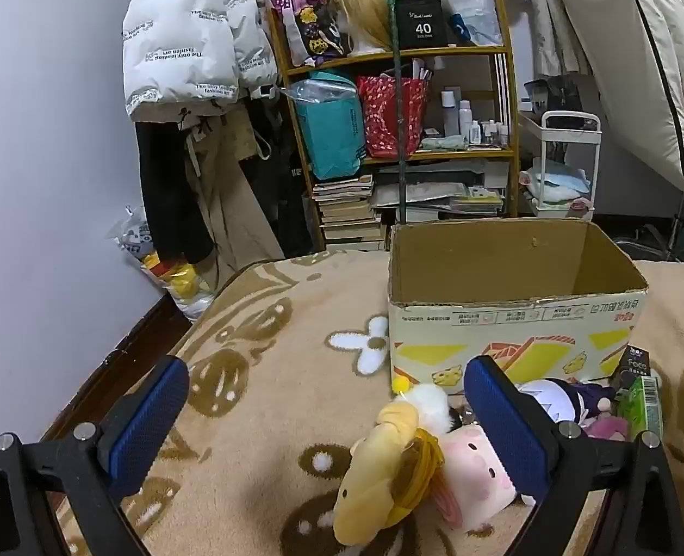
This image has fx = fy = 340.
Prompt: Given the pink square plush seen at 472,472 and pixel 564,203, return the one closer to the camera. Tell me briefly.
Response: The pink square plush seen at 472,472, I think.

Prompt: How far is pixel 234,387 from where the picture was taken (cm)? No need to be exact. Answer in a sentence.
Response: The camera is 36 cm from pixel 234,387.

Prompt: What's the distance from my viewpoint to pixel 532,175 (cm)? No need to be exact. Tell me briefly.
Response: 85 cm from the camera.

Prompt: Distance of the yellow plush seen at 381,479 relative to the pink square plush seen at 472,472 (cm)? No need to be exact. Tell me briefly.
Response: Just about 7 cm.

